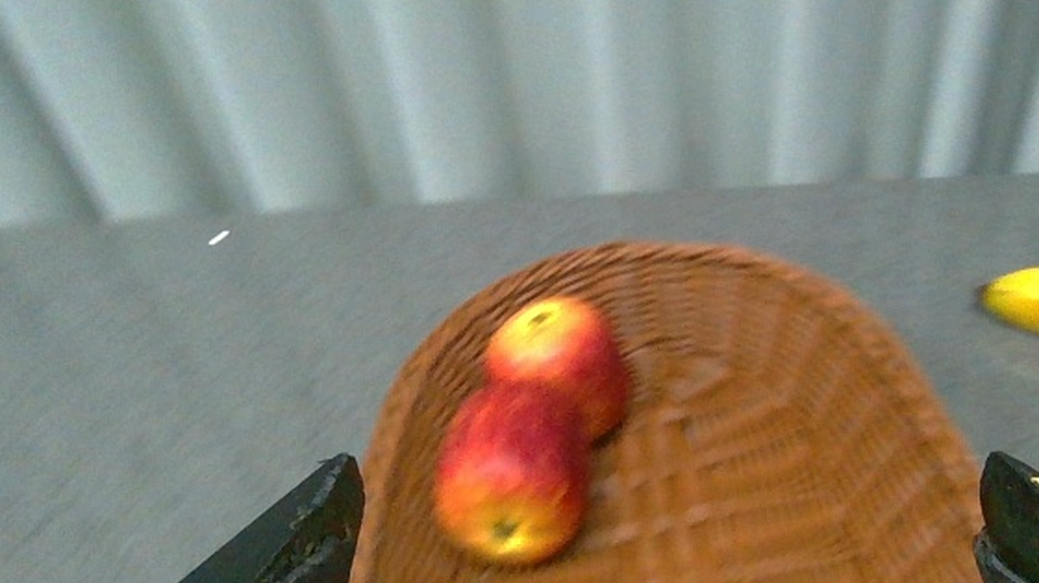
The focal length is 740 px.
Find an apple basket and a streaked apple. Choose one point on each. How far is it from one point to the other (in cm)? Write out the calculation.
Apple basket: pixel (767, 582), depth ≈ 29.8 cm
Streaked apple: pixel (558, 341), depth ≈ 33.8 cm
Gap across the image ≈ 12.9 cm
Depth gap = 33.8 − 29.8 = 4.0 cm
Total distance = √(gap across the image² + depth gap²) = √(12.9² + 4.0²) = 13.5 cm
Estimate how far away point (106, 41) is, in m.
0.598
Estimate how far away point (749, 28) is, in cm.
56.0
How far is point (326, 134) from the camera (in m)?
0.649
